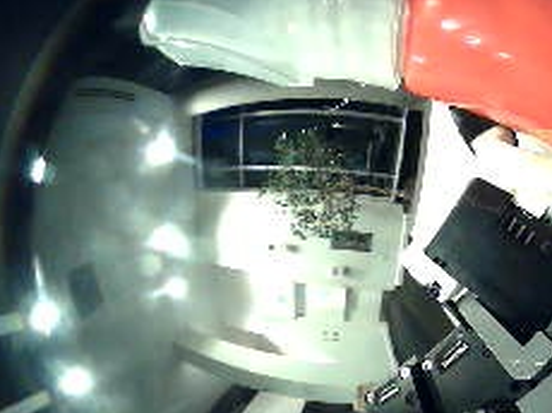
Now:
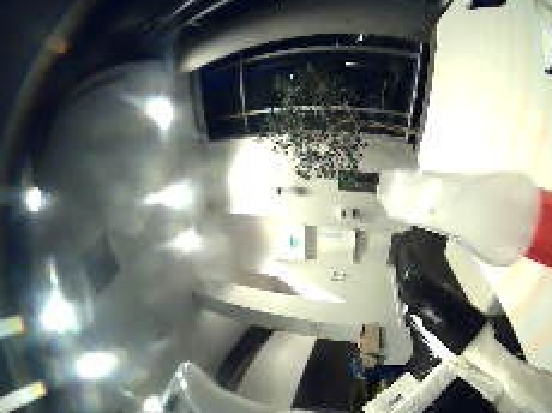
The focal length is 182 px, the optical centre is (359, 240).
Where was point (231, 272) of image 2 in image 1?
[214, 327]
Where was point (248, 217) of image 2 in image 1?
[236, 272]
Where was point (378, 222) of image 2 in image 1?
[369, 280]
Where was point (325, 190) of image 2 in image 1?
[317, 248]
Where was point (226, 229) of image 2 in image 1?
[212, 282]
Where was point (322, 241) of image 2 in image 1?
[312, 299]
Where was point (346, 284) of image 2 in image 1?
[337, 343]
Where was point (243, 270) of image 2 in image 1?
[226, 325]
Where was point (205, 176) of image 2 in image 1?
[198, 225]
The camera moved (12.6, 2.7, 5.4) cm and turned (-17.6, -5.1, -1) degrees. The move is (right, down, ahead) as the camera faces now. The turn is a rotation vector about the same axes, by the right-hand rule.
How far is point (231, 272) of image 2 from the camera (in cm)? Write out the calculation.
In image 1: (214, 327)
Lens distortion: too large to triangulate
Depth ≈ 393.9 cm
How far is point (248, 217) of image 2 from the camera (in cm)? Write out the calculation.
In image 1: (236, 272)
Lens distortion: too large to triangulate
Depth ≈ 343.1 cm
